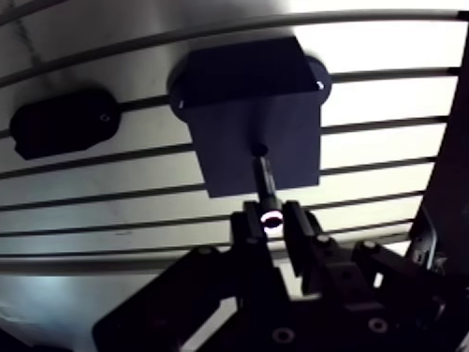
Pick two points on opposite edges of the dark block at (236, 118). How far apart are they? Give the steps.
Actual size ≈ 7.3 cm
Edge pixels: (187, 125), (320, 108)
Apparent size = √((320 - 187)² + (125 - 108)²) = 134 px
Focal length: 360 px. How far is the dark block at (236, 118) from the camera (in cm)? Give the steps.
Distance from the camera = focal length × actual size / apparent size = 360 × 7.3 / 134 = 19.6 cm
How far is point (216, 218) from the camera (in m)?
0.376
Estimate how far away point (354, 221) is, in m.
0.374
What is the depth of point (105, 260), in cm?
44.7
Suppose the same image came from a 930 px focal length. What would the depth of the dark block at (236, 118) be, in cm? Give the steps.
Distance from the camera = focal length × actual size / apparent size = 930 × 7.3 / 134 = 50.7 cm
